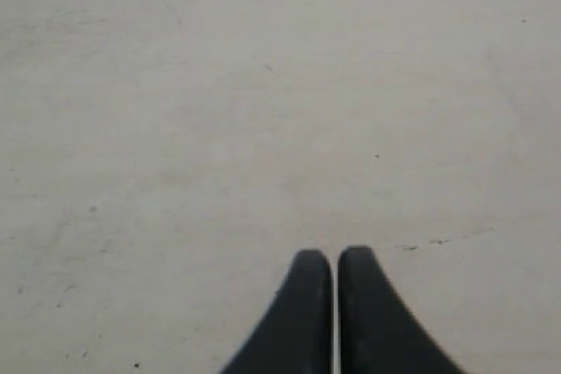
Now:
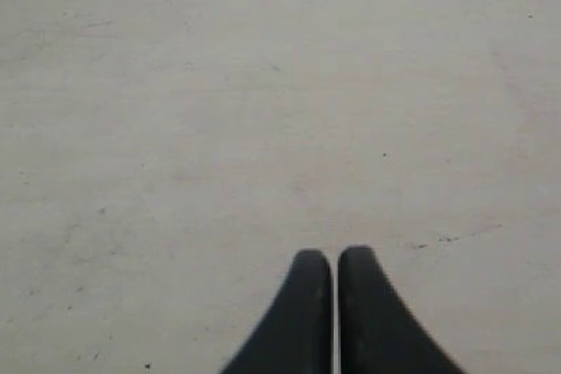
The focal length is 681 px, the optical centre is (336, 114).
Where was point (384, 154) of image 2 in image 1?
[377, 156]
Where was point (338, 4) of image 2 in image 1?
[332, 6]
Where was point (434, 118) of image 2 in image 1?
[427, 120]
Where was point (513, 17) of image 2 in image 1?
[506, 21]
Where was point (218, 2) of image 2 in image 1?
[212, 1]
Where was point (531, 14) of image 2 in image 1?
[524, 19]
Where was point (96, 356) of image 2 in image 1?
[85, 355]
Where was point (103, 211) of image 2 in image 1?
[94, 209]
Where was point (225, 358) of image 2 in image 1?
[215, 357]
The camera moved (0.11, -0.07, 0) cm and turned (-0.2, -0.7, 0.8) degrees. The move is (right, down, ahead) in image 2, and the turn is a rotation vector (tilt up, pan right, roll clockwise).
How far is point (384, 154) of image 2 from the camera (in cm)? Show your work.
In image 1: (377, 156)
Lens distortion: small
With the camera's turn undone = (377, 156) rotated by (0.2, 0.7, -0.8) degrees = (386, 153)
Disparity in x = 386 - 384 = 2 px, too small to triangulate
Estimated depth ≈ 39.2 cm
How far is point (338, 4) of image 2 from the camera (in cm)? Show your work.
In image 1: (332, 6)
Lens distortion: small
With the camera's turn undone = (332, 6) rotated by (0.2, 0.7, -0.8) degrees = (339, 4)
Disparity in x = 339 - 338 = 1 px, too small to triangulate
Estimated depth ≈ 55.2 cm
